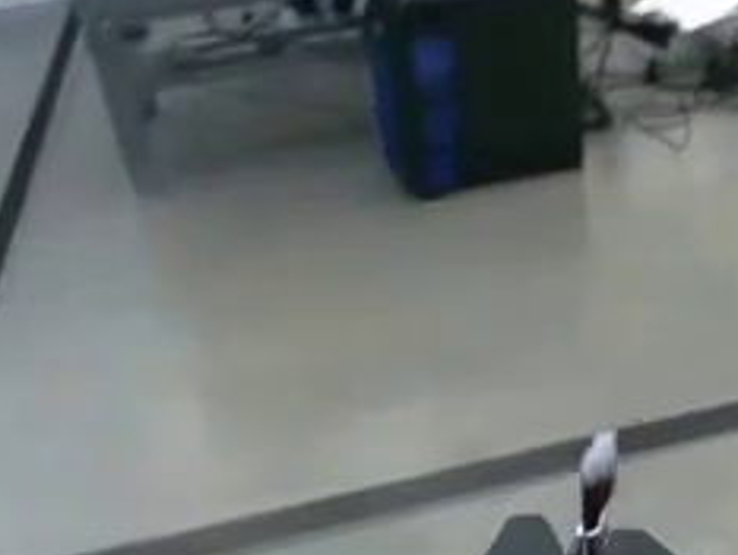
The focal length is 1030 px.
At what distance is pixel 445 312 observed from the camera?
2.122m

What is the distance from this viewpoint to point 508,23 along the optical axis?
2.363 meters

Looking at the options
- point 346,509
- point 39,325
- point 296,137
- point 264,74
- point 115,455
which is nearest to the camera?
point 346,509

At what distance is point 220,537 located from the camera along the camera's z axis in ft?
5.443

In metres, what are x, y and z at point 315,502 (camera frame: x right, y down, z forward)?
(-0.086, 0.373, 1.695)

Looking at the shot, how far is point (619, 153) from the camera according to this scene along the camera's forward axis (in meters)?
2.629

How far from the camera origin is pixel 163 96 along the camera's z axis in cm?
345.0

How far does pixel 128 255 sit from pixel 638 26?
5.270 feet

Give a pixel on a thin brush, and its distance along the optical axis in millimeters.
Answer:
(593,550), 95 millimeters

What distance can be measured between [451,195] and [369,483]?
104.1 cm

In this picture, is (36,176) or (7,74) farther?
(7,74)

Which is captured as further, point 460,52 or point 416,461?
point 460,52

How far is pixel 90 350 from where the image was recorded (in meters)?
2.211

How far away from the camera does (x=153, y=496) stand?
1.773 m

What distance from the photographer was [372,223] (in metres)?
2.501

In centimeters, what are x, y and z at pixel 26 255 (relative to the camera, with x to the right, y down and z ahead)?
(-81.9, -4.5, 263.5)

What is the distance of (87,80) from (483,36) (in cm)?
179.5

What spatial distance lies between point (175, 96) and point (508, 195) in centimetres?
135.8
